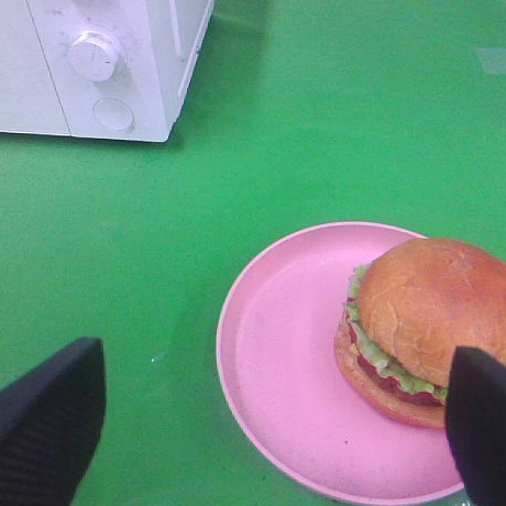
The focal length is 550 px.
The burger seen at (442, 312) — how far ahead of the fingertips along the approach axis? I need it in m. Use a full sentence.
Along where the gripper points, the separation between its tips and the burger seen at (442, 312) is 0.177 metres.

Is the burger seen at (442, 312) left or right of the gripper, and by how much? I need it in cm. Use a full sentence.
To be in line with the burger seen at (442, 312), the fingertips should slide 9.5 centimetres right.

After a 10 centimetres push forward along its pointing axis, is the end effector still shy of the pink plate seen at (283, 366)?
Yes.

